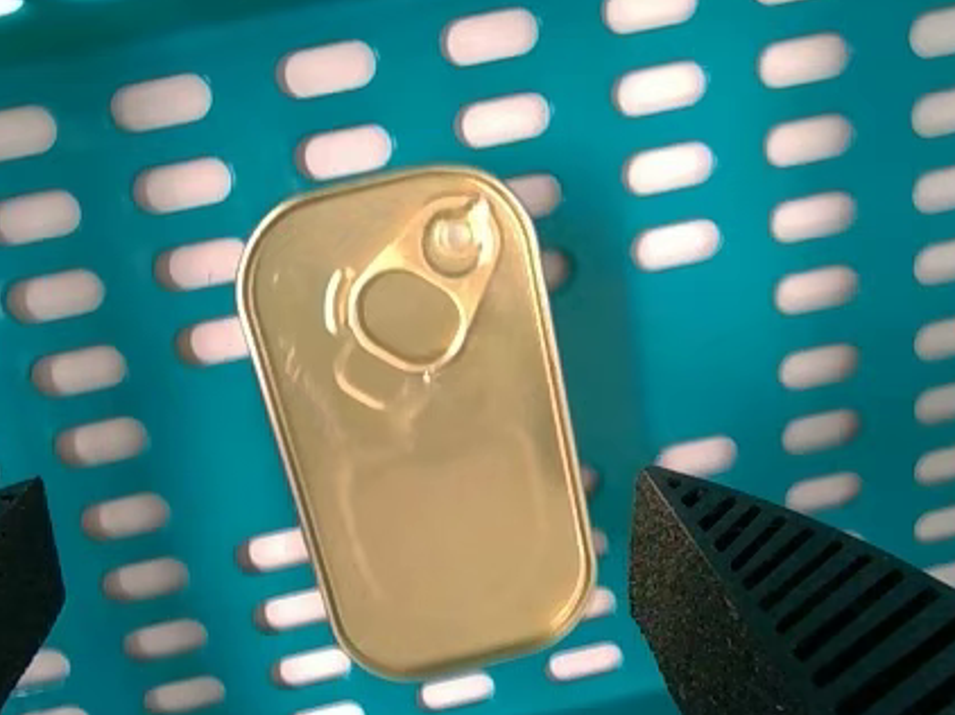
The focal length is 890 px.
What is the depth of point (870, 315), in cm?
21.7
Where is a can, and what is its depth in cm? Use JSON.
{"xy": [426, 435], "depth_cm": 16.7}
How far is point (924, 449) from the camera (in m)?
0.231
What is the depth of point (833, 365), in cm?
22.1
